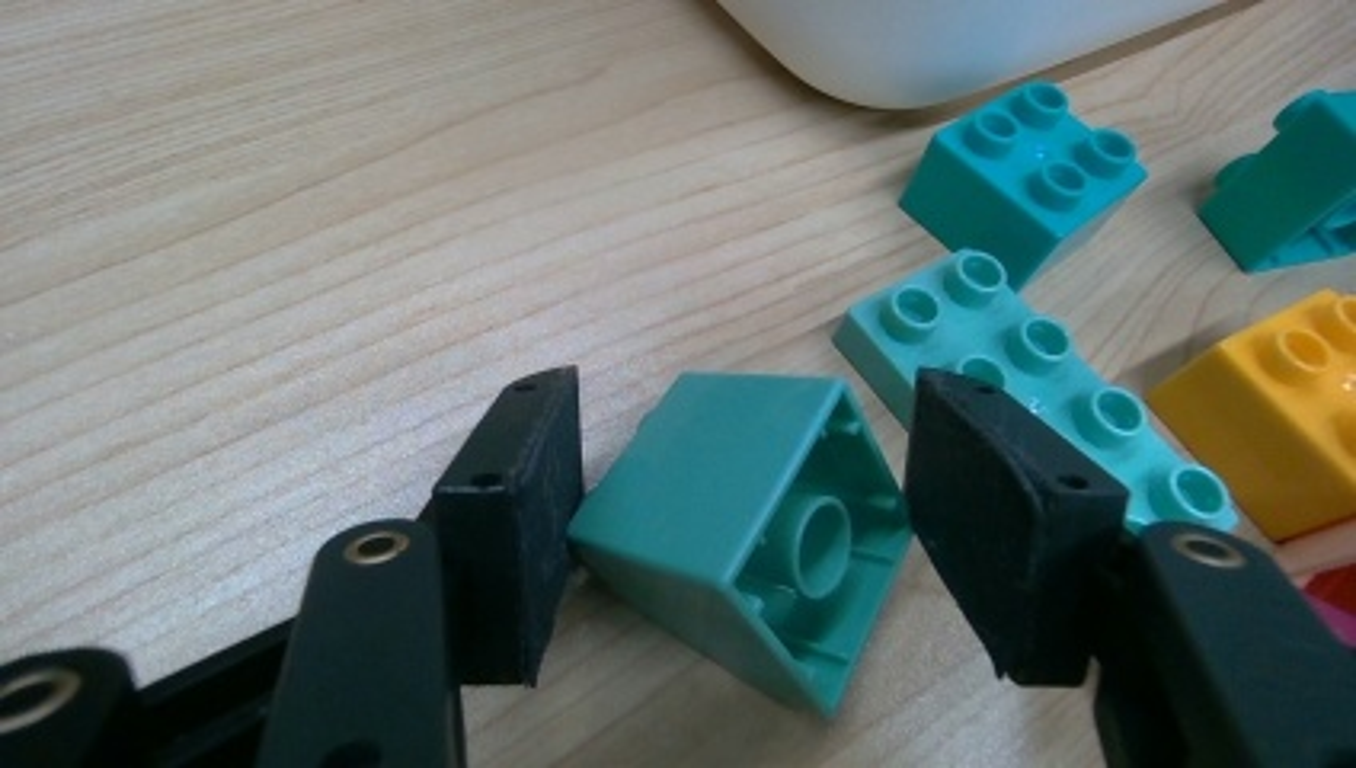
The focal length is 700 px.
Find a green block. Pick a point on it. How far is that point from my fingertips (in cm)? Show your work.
Where the fingertips would meet: pixel (737, 431), depth ≈ 11.4 cm
Green block: pixel (740, 532), depth ≈ 7.0 cm
Forward = object depth − fingertip depth = 7.0 − 11.4 = -4.4 cm
Right of the fingertips ≈ -0.3 cm
Down from the fingertips ≈ 0.7 cm
Straight-line distance = √(forward² + right² + down²) = √((-4.4)² + (-0.3)² + 0.7²) = 4.5 cm
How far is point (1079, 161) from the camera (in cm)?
13.5
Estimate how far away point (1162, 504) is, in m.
0.106
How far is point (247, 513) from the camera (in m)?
0.102
